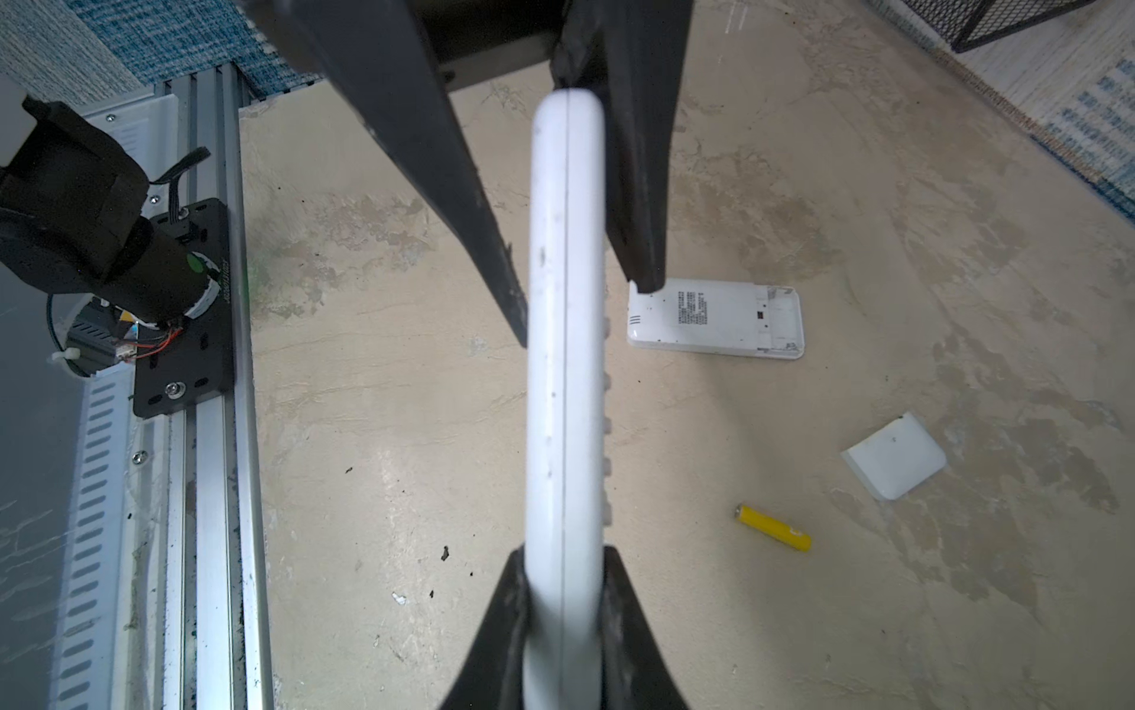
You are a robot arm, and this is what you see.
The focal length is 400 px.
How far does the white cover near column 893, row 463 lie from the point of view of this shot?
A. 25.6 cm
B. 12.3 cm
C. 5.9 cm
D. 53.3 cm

A. 25.6 cm

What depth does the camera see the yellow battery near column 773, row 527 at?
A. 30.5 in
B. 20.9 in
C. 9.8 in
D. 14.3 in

C. 9.8 in

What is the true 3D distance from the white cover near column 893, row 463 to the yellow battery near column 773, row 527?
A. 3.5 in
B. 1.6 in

A. 3.5 in

